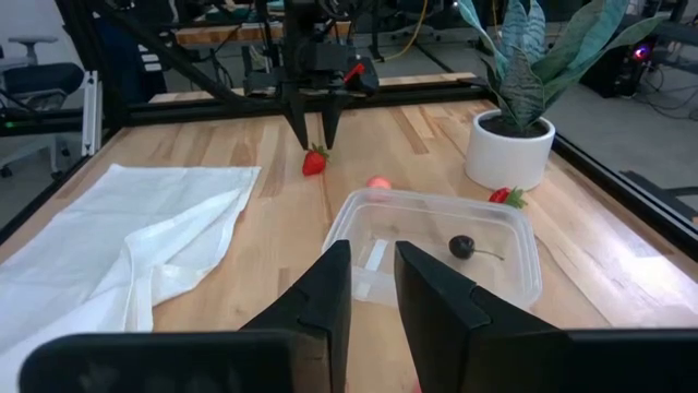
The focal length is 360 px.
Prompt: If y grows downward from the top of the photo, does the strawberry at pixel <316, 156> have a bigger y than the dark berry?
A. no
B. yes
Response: A

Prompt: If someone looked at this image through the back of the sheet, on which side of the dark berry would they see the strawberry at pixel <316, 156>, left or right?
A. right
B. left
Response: A

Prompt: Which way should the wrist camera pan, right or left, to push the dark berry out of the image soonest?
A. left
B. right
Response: A

